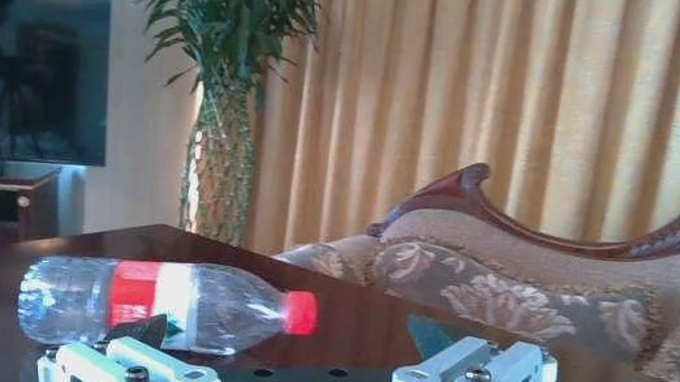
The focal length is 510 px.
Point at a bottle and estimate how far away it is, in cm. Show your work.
Pixel: (222, 308)
Opposite edges: (18, 296), (317, 316)
Size in pixels = √((317 - 18)² + (316 - 296)²) = 300 px
Actual size ≈ 21.3 cm
Depth = focal length · actual size / size in pixels = 510 · 21.3 / 300 = 36.2 cm
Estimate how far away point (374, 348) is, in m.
0.40
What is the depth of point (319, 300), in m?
0.50
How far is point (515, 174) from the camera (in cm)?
200.4
